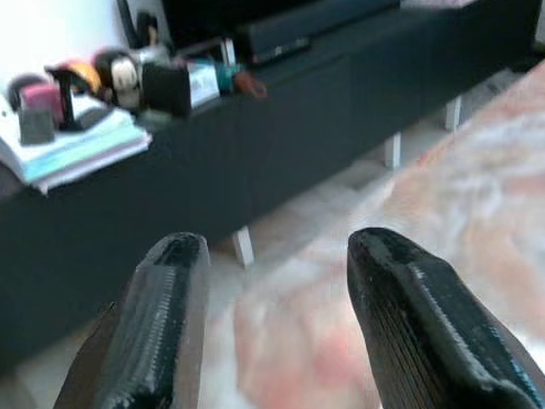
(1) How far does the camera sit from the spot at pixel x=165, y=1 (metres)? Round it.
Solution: 0.97 meters
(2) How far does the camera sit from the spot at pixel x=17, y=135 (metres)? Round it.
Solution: 0.75 meters
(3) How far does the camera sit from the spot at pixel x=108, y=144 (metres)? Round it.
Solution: 0.74 meters
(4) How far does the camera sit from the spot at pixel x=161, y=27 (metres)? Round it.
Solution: 1.10 meters
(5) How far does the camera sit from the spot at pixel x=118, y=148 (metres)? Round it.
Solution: 0.75 meters
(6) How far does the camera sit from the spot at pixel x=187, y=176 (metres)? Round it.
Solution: 0.88 meters
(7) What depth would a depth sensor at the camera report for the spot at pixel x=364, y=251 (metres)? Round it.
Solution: 0.09 meters
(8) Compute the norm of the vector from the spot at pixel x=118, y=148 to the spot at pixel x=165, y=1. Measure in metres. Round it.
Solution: 0.41 meters
